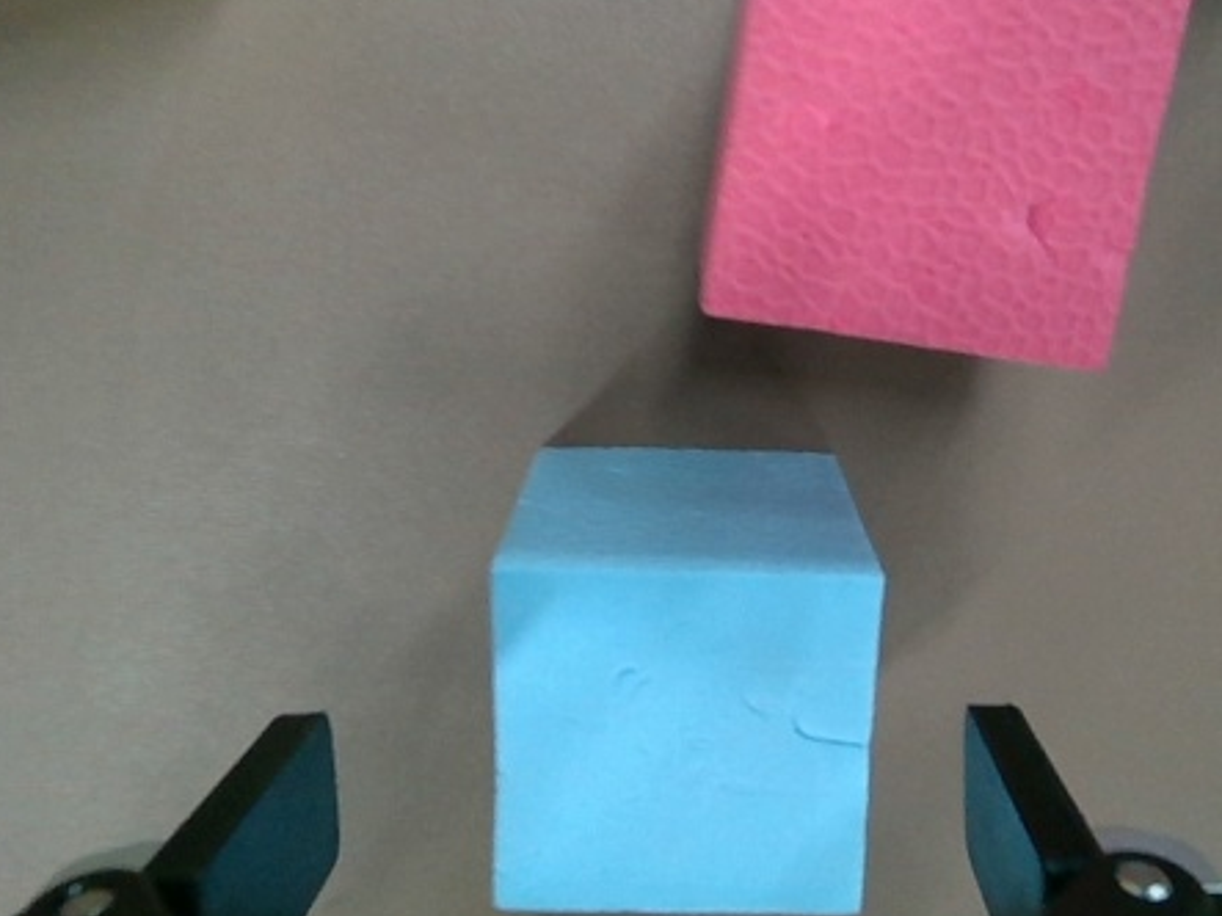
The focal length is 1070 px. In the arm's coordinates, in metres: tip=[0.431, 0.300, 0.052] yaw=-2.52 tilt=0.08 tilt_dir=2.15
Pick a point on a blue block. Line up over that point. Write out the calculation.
Blue block: pixel (685, 680)
Going straight down, the gripper lands at: (650, 725)
Gap right in the picture ≈ 0.005 m
Gap up in the picture ≈ 0.007 m
Picture right, in the arm's axes = (cos(yaw), sin(yaw)) = (cos(-2.52), sin(-2.52)) = (-0.813, -0.582)
Picture up, in the arm's axes = (-sin(yaw), cos(yaw)) = (0.582, -0.813)
Move = gap right * picture right + gap up * picture up = 0.005 * (-0.813, -0.582) + 0.007 * (0.582, -0.813) = (0.000, -0.009) m
Goal = tip + move = (0.431, 0.300) + (0.000, -0.009) = (0.431, 0.291) m
Length of the move = sqrt(0.000^2 + (-0.009)^2) = 0.009 m
Lined up to begin with (within 0.02 m)? 0.009 < 0.02, so yes
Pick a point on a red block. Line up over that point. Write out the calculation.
Red block: pixel (950, 122)
Going straight down, the gripper lands at: (650, 725)
Gap right in the picture ≈ 0.044 m
Gap up in the picture ≈ 0.090 m
Picture right, in the arm's axes = (cos(yaw), sin(yaw)) = (cos(-2.52), sin(-2.52)) = (-0.813, -0.582)
Picture up, in the arm's axes = (-sin(yaw), cos(yaw)) = (0.582, -0.813)
Move = gap right * picture right + gap up * picture up = 0.044 * (-0.813, -0.582) + 0.090 * (0.582, -0.813) = (0.017, -0.099) m
Goal = tip + move = (0.431, 0.300) + (0.017, -0.099) = (0.448, 0.201) m
Length of the move = sqrt(0.017^2 + (-0.099)^2) = 0.100 m
Lined up to begin with (within 0.02 m)? 0.100 >= 0.02, so no
